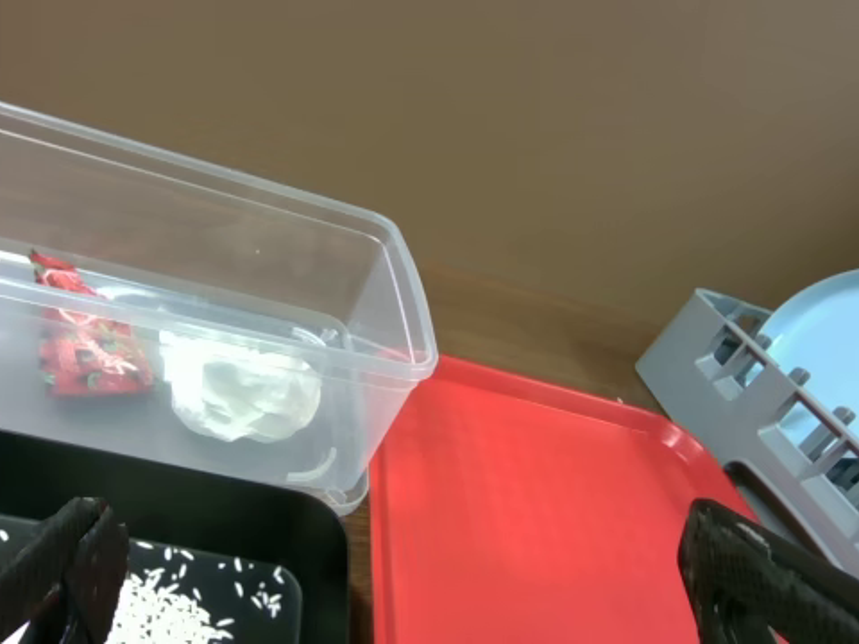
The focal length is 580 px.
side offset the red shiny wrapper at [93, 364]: left 13 cm
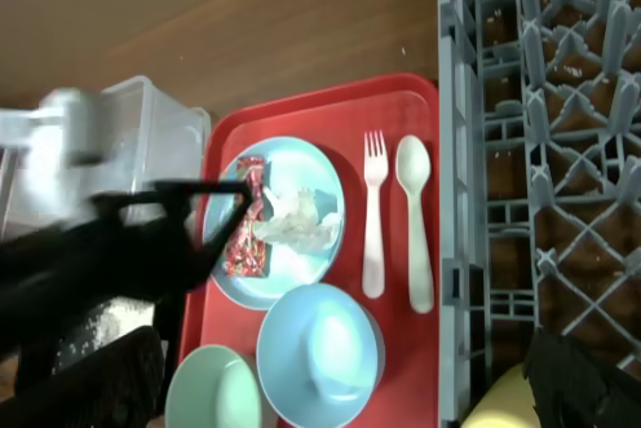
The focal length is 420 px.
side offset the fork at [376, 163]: right 3 cm
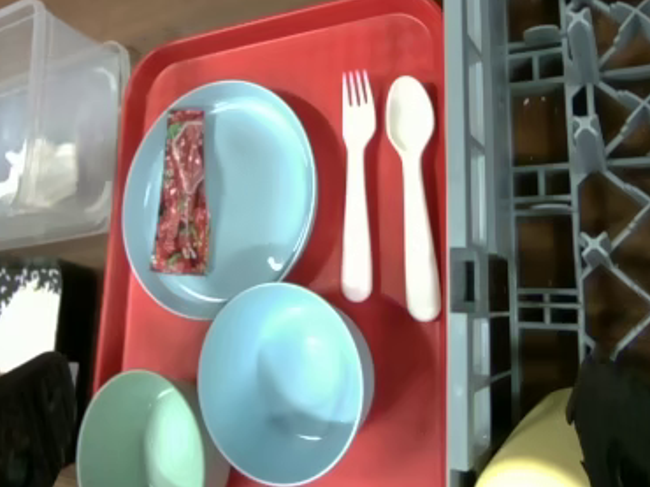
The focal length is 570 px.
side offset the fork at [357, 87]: right 2 cm
